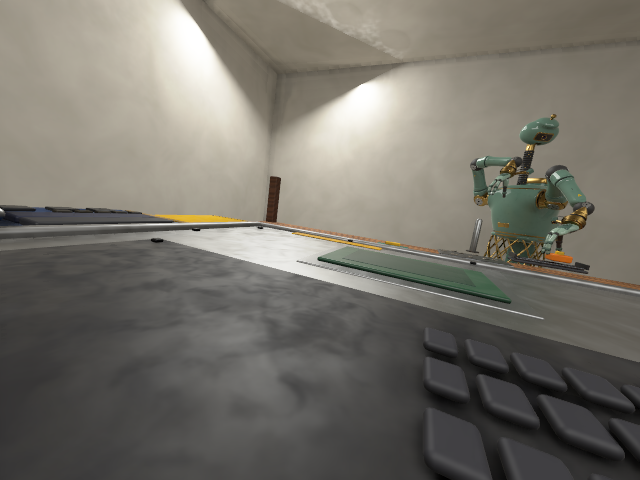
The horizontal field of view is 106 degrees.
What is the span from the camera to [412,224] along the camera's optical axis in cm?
252.1

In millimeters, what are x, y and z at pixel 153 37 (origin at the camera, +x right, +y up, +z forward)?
(-1168, 1420, 1701)

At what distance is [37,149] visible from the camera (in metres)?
1.298

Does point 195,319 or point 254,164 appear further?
point 254,164

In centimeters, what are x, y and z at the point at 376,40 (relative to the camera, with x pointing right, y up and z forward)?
(50.5, 178.4, 216.9)

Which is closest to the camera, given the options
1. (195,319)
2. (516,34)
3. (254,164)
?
(195,319)

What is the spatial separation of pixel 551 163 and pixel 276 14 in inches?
103.40

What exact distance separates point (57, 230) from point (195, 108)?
2167 millimetres

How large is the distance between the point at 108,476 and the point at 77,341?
9.5 cm

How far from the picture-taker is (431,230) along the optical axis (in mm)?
2455

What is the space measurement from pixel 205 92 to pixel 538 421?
2.697 m

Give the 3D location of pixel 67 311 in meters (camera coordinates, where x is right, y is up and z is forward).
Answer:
(-0.174, -0.049, 0.168)

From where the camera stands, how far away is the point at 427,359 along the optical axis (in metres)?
0.150

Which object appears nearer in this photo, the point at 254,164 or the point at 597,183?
the point at 597,183

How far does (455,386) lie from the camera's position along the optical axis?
0.421 feet

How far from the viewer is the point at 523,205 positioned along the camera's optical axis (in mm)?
1272

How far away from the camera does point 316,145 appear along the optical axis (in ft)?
9.388

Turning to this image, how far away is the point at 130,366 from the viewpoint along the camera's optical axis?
126 mm

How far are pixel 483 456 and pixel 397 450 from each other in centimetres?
3.1

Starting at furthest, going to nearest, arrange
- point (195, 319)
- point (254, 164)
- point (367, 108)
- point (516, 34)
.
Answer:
point (254, 164)
point (367, 108)
point (516, 34)
point (195, 319)

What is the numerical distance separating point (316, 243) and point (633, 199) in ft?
9.109

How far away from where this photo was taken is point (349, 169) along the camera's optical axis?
2.731 meters

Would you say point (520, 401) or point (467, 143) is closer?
point (520, 401)
